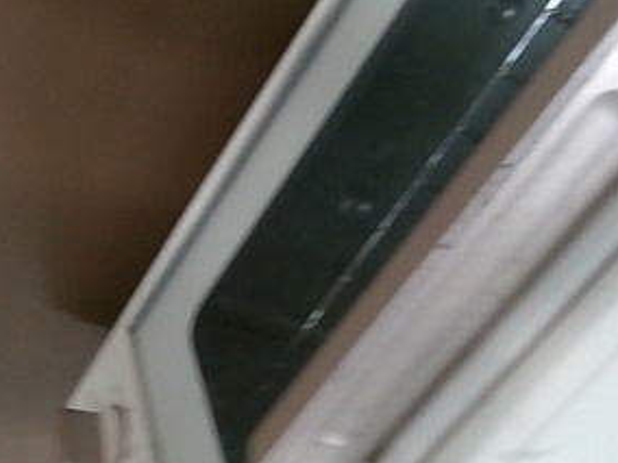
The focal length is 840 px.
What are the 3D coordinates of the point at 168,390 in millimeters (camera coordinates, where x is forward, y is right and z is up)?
(310, -53, -59)

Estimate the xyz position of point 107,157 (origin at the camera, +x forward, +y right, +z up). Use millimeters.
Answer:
(348, -85, 31)

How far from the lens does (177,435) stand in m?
0.29

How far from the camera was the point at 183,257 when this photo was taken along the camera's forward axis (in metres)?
0.34

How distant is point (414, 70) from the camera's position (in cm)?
29.2

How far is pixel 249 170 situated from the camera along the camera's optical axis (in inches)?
12.71

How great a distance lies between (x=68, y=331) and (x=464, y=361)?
0.846 ft

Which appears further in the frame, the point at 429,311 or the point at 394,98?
the point at 394,98

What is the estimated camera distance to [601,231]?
17.4 centimetres

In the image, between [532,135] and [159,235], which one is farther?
[159,235]

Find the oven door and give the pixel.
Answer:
[429,155]

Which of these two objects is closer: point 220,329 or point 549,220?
point 549,220

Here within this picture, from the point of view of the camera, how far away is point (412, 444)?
7.70 inches

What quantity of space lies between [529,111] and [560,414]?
68 millimetres

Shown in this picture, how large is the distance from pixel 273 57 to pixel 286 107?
0.04 m

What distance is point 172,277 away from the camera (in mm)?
343

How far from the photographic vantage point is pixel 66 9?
0.31 m
